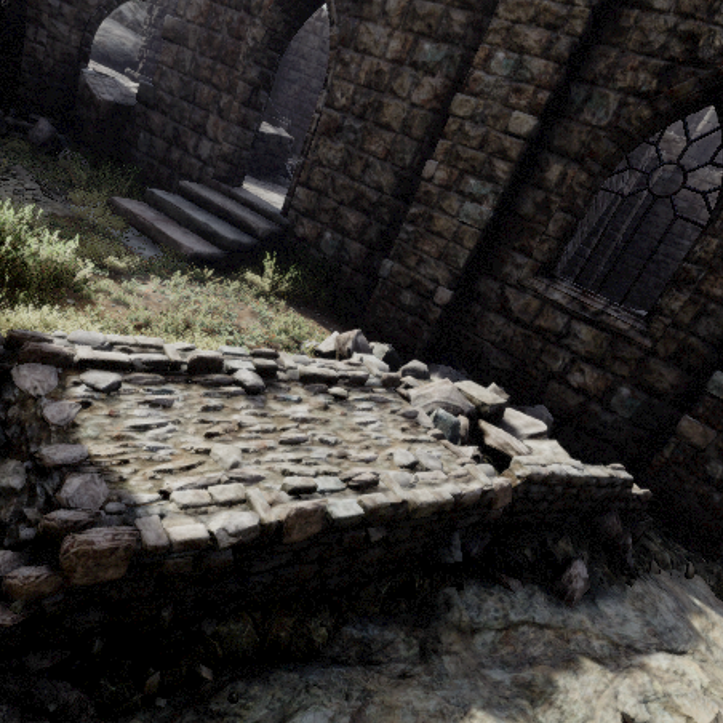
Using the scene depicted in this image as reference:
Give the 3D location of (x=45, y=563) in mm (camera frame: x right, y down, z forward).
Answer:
(-1398, 896, 2164)

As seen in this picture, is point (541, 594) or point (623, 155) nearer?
point (541, 594)

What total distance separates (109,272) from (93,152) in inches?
277

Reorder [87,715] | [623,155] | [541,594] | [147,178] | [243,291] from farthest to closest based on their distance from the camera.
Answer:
[147,178] > [243,291] > [623,155] > [541,594] > [87,715]

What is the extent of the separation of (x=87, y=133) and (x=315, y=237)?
6.79 metres

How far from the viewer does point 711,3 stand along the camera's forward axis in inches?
264

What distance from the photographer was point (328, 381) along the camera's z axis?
4902 millimetres

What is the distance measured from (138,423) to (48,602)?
1.35m

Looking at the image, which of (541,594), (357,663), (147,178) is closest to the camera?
(357,663)

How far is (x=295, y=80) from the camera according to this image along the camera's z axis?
21.6 metres

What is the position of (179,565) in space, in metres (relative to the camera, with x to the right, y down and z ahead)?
(-0.92, 1.03, 2.50)

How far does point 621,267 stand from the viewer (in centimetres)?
2525

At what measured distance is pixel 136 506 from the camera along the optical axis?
8.73 feet

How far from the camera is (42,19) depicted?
39.1 feet

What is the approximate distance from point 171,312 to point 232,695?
5.01 meters

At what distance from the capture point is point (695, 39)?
22.3 ft

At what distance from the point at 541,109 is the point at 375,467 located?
602cm

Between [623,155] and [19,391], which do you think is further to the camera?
[623,155]

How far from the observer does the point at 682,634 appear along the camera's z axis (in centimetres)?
511

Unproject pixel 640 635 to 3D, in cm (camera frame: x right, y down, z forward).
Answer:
(259, 257, 474)

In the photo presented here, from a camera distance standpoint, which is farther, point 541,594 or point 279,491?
point 541,594

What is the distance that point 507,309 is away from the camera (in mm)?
8264

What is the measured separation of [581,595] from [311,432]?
305cm
